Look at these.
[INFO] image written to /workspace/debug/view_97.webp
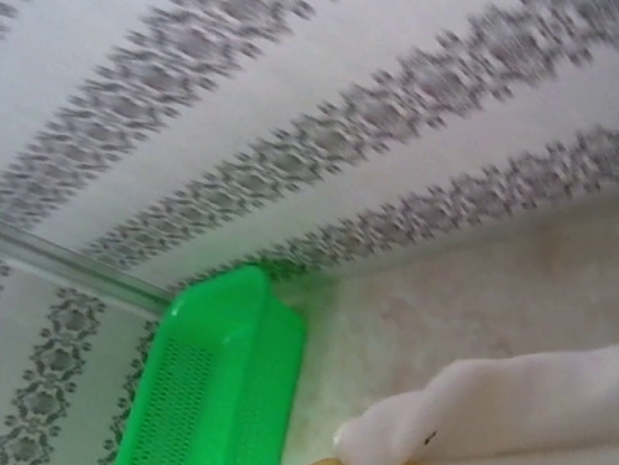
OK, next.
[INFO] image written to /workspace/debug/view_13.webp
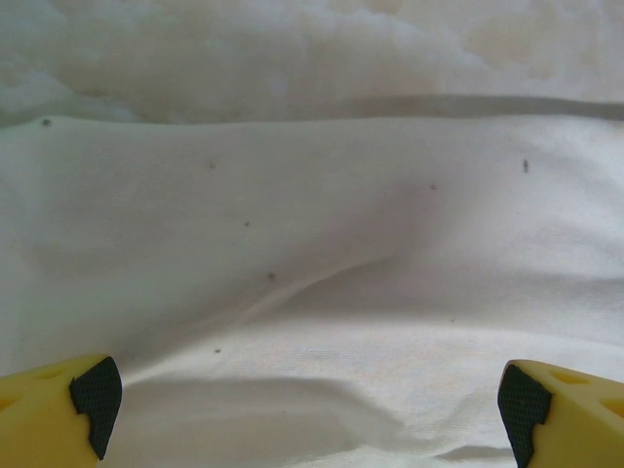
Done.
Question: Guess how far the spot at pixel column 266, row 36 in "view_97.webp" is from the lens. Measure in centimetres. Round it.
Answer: About 43 centimeters from the camera.

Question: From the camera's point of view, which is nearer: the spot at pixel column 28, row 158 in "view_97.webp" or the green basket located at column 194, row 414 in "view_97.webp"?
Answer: The spot at pixel column 28, row 158 in "view_97.webp" is closer to the camera.

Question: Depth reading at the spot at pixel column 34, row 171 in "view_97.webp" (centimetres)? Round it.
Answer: It's about 68 centimeters away.

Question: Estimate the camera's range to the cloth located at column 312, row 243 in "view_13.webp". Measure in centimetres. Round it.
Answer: About 13 centimeters.

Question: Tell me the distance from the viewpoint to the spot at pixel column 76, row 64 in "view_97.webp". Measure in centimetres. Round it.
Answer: The spot at pixel column 76, row 64 in "view_97.webp" sits about 50 centimeters away.

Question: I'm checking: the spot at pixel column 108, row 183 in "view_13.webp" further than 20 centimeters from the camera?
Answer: no

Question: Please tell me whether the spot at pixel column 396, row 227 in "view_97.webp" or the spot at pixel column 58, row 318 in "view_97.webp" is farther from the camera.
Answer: The spot at pixel column 58, row 318 in "view_97.webp" is the more distant one.

